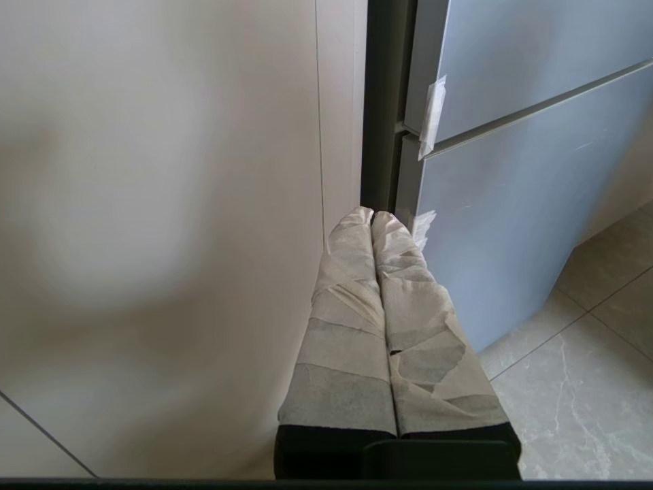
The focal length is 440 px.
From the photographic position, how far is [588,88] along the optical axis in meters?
0.70

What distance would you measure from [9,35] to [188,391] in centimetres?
57.8

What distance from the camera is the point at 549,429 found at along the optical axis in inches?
43.32

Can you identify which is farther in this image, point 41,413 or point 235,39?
point 41,413

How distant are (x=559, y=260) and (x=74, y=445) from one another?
42.41 inches

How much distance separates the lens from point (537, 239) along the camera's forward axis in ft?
3.09

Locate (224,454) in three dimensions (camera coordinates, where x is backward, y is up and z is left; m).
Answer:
(-0.968, -0.451, 0.223)

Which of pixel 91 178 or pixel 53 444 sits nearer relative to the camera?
pixel 91 178

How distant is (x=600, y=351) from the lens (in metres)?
1.24

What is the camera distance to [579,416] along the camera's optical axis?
1120 mm

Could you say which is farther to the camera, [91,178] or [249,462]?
[249,462]

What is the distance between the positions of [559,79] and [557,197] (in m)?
0.30

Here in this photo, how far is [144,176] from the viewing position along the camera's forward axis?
474 millimetres

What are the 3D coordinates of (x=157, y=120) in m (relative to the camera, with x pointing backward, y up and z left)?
(-0.445, 0.123, 0.168)

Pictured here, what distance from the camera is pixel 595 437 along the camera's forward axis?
3.558 feet

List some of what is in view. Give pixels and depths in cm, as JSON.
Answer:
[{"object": "lowest panel", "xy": [494, 224], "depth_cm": 78.2}]

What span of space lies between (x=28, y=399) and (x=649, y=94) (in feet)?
3.63

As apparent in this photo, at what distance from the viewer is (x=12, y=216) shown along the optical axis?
16.87 inches
